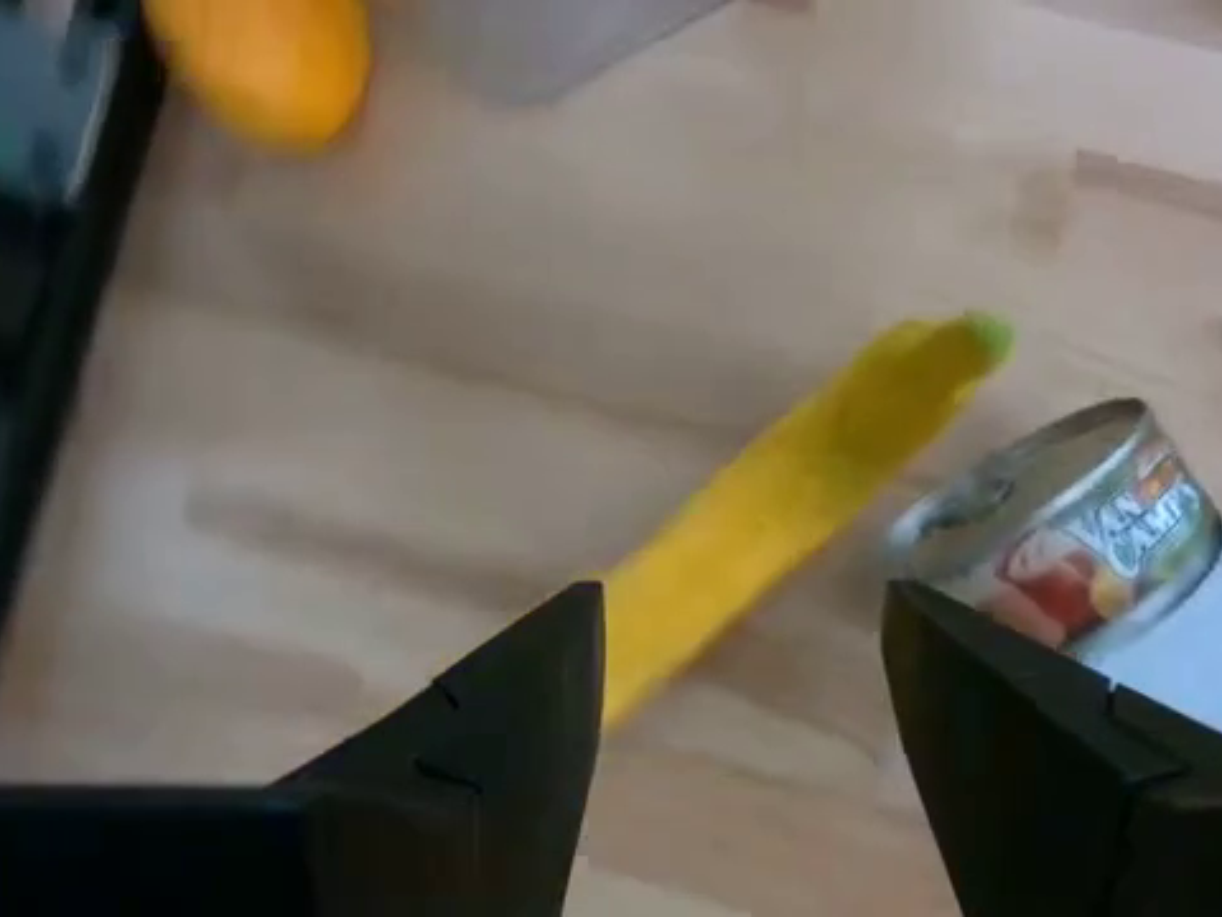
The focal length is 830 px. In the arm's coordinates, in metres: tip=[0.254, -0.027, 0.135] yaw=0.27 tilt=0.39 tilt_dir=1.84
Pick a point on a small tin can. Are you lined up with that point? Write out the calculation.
Small tin can: pixel (1067, 538)
Spot straight below the gripper: (712, 550)
Offset right in the image ≈ 0.075 m
Offset up in the image ≈ 0.005 m
Image right, in the arm's axes = (cos(yaw), sin(yaw)) = (cos(0.27), sin(0.27)) = (0.964, 0.267)
Image up, in the arm's axes = (-sin(yaw), cos(yaw)) = (-0.267, 0.964)
Move = offset right × image right + offset up × image up = 0.075 × (0.964, 0.267) + 0.005 × (-0.267, 0.964) = (0.071, 0.025) m
New position = tip + move = (0.254, -0.027) + (0.071, 0.025) = (0.325, -0.002) m
Length of the move = √(0.071² + 0.025²) = 0.075 m
Lined up (within 0.02 m)? 0.075 ≥ 0.02, so no
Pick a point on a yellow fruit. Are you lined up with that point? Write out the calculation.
Yellow fruit: pixel (266, 54)
Spot straight below the gripper: (712, 550)
Offset right in the image ≈ -0.127 m
Offset up in the image ≈ 0.142 m
Image right, in the arm's axes = (cos(yaw), sin(yaw)) = (cos(0.27), sin(0.27)) = (0.964, 0.267)
Image up, in the arm's axes = (-sin(yaw), cos(yaw)) = (-0.267, 0.964)
Move = offset right × image right + offset up × image up = -0.127 × (0.964, 0.267) + 0.142 × (-0.267, 0.964) = (-0.160, 0.103) m
New position = tip + move = (0.254, -0.027) + (-0.160, 0.103) = (0.094, 0.076) m
Length of the move = √((-0.160)² + 0.103²) = 0.190 m
Lined up (within 0.02 m)? 0.190 ≥ 0.02, so no
